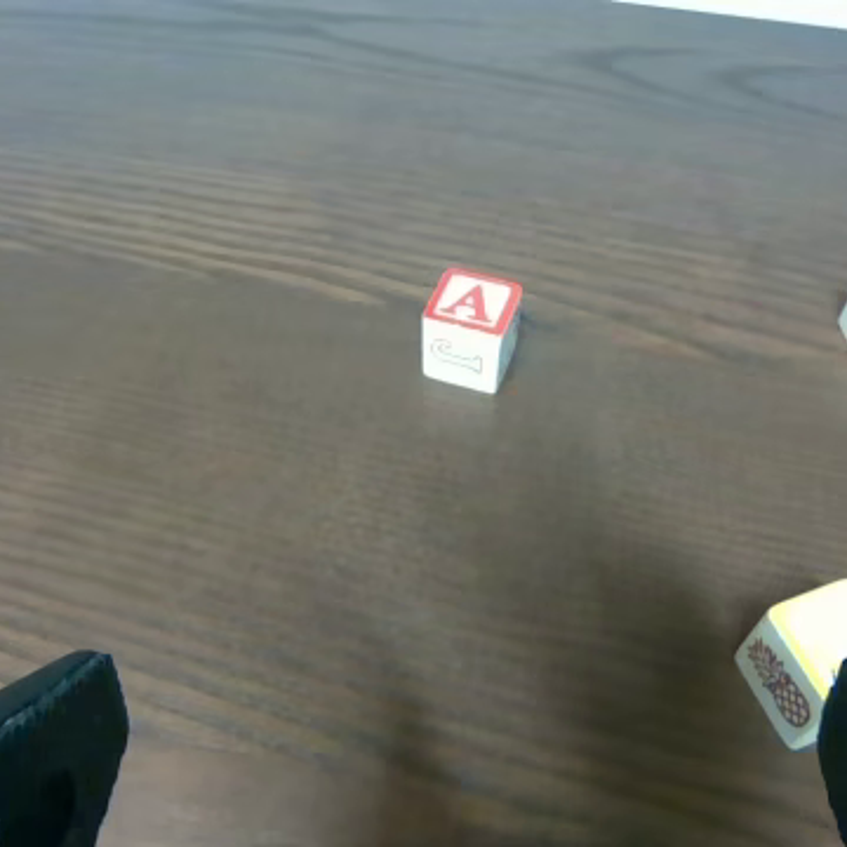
What's the z-distance of the block at [824, 627] from the camera?
7.8 inches
Do we move right or left to line up with the block at [824, 627]?
right
